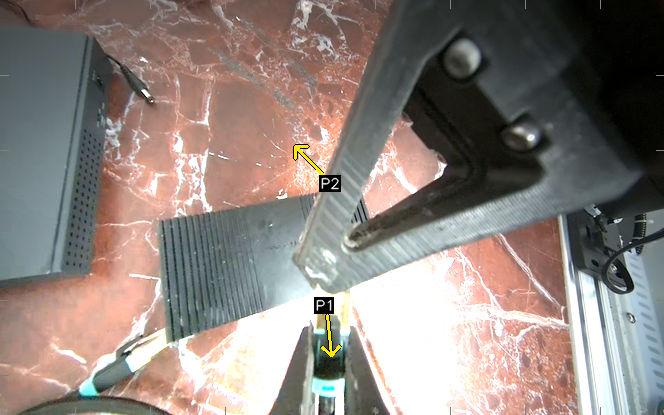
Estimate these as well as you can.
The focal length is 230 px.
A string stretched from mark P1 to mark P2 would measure 17cm.
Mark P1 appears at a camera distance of 8cm.
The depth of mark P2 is 22cm.
